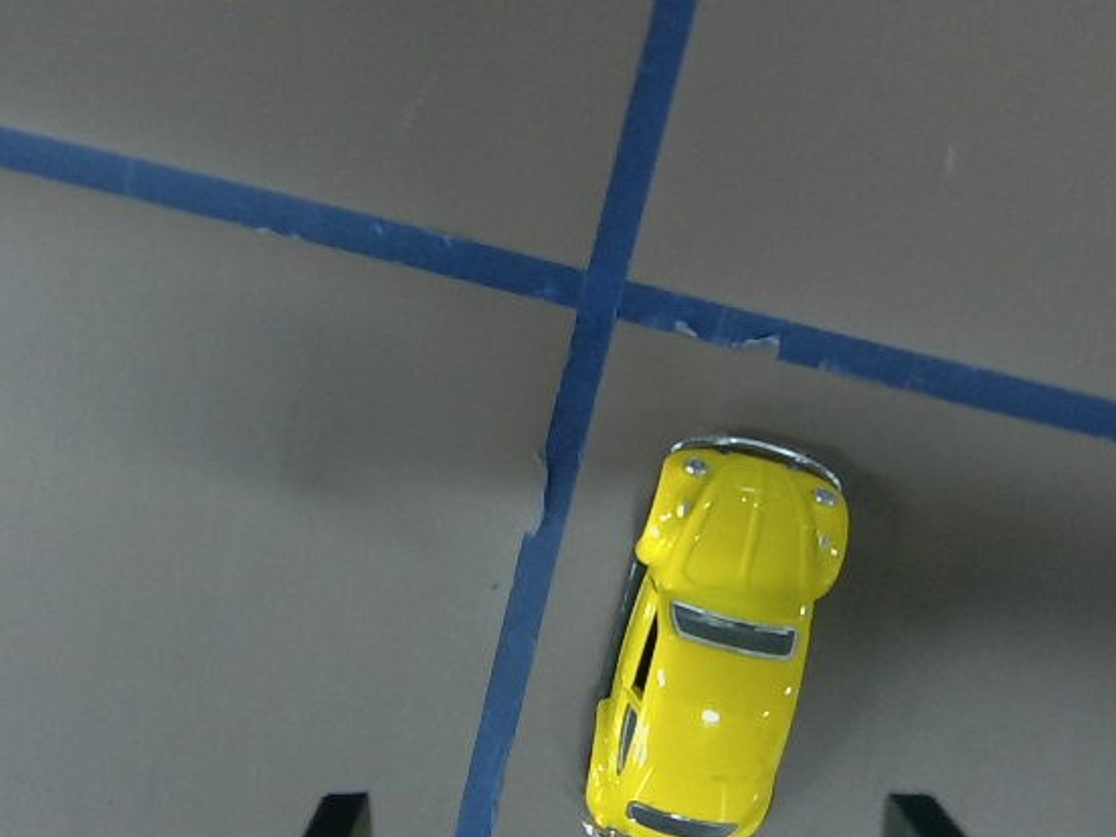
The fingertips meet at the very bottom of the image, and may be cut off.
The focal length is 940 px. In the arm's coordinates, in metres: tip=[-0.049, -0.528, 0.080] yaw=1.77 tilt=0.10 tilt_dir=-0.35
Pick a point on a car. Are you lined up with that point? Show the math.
Car: pixel (738, 550)
Spot straight below the gripper: (614, 668)
Error right in the picture ≈ 0.028 m
Error up in the picture ≈ 0.033 m
Picture right, in the arm's axes = (cos(yaw), sin(yaw)) = (cos(1.77), sin(1.77)) = (-0.198, 0.980)
Picture up, in the arm's axes = (-sin(yaw), cos(yaw)) = (-0.980, -0.198)
Move = error right × picture right + error up × picture up = 0.028 × (-0.198, 0.980) + 0.033 × (-0.980, -0.198) = (-0.038, 0.021) m
Goal = tip + move = (-0.049, -0.528) + (-0.038, 0.021) = (-0.087, -0.507) m
Distance to move = √((-0.038)² + 0.021²) = 0.043 m
Lined up (within 0.02 m)? 0.043 ≥ 0.02, so no
